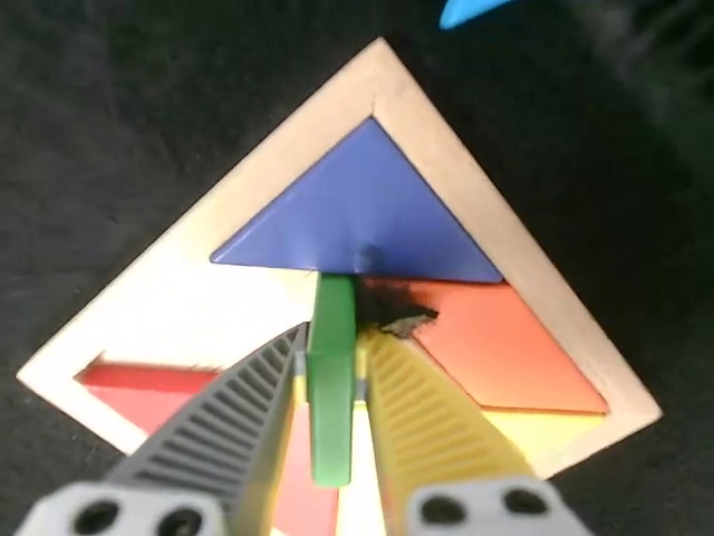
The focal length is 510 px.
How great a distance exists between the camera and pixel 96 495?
0.071 meters

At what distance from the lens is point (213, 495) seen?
0.249 ft

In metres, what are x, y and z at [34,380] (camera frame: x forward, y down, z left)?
(0.138, 0.032, 0.084)

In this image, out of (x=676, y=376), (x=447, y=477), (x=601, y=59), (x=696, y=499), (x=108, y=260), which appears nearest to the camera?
(x=447, y=477)

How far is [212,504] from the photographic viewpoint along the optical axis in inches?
2.75

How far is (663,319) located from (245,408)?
0.359ft

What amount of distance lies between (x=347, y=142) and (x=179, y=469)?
69 millimetres

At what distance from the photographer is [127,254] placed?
0.121 meters

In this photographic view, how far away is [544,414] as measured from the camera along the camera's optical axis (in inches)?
5.85

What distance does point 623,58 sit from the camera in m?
0.101

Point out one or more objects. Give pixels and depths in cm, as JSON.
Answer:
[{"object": "square wooden tray", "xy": [440, 123], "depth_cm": 10.5}, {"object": "dark blue triangle", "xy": [364, 218], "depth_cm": 11.6}]

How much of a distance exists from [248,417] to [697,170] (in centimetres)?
10.9

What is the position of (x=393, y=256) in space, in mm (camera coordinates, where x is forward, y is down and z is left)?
(122, -1, -12)

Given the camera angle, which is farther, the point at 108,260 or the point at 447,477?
the point at 108,260

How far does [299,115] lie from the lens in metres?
0.104

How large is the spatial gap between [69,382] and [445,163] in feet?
0.376

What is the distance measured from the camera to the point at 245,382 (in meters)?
0.103

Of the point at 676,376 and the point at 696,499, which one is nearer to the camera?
the point at 676,376
